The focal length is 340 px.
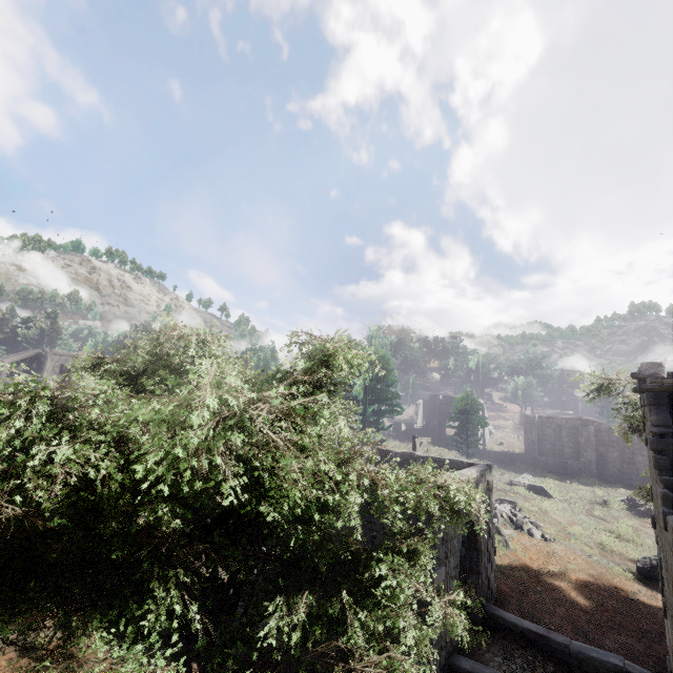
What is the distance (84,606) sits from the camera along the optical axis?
4109 millimetres

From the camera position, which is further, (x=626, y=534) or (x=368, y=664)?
(x=626, y=534)

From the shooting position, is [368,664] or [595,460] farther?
[595,460]

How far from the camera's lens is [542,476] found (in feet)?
111

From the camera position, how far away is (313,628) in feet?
14.8

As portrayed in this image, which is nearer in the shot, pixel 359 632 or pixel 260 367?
pixel 359 632

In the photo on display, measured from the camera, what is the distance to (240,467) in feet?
11.4

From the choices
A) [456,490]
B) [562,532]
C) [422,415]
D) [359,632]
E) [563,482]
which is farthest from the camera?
[422,415]

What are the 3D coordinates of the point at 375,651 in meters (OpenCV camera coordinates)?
(0.52, 4.12, 4.40)

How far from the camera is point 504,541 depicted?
56.9ft

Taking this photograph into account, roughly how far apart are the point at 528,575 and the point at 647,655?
412 centimetres

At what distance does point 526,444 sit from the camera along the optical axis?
123ft

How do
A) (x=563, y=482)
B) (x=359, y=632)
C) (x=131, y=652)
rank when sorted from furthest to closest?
(x=563, y=482) → (x=359, y=632) → (x=131, y=652)

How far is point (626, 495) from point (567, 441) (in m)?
6.83

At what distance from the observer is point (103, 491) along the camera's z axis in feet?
13.3

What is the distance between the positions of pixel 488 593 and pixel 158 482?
1256cm

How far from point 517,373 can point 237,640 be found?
8376cm

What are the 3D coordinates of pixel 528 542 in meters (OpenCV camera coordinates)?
(10.21, 10.94, 17.91)

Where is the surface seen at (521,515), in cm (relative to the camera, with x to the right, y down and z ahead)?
(1229, 1194, 2241)

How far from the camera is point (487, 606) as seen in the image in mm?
11562

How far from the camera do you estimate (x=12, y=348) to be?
5994 cm

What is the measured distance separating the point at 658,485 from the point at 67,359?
37429 millimetres

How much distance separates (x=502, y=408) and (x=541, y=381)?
1063cm
